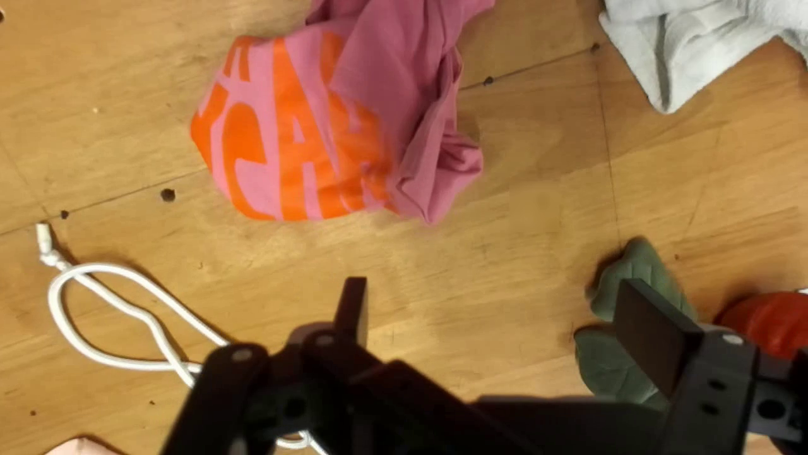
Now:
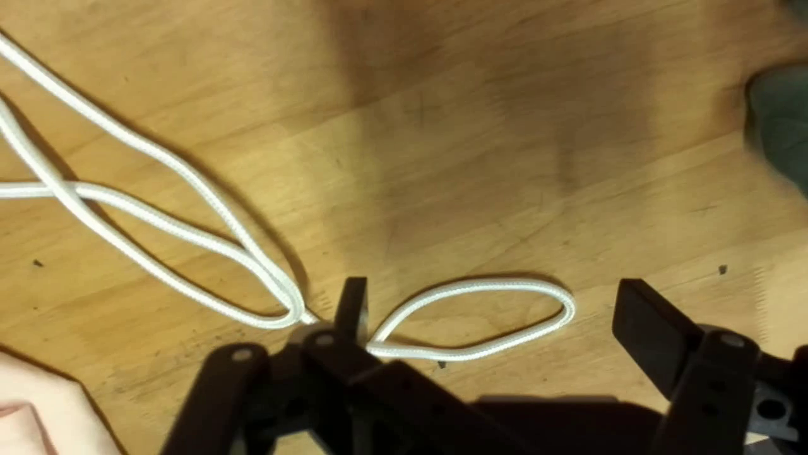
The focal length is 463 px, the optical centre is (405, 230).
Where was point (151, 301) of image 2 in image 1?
hidden
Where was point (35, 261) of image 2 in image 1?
[150, 401]
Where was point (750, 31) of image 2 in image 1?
[573, 306]
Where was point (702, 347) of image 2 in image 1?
on the gripper
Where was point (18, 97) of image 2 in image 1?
[165, 319]
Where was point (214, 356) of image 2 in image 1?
on the gripper
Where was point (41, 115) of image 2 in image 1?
[176, 328]
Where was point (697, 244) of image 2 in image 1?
hidden
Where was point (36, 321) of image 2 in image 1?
[141, 435]
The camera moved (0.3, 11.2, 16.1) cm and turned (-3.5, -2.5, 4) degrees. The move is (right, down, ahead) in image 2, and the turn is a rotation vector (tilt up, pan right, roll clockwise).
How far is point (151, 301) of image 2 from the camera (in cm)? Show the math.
In image 1: hidden, so can't triangulate
Estimated depth ≈ 23.9 cm
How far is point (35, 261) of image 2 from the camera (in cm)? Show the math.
In image 1: (150, 401)
Lens distortion: small
Corrected for the turn = (150, 401) rotated by (3.5, 2.5, -4) degrees = (192, 382)
Parallax in x = 192 - 35 = 157 px
Pixels from centre = 192 - 405 = -213 px
Depth = (focal length × move right - pixels from centre × move ahead) / parallax = (463 × 0.3 - (-213) × 16.1) / 157 = (138.9 - (-3429.3)) / 157 = 3568.2 / 157 = 22.7 cm
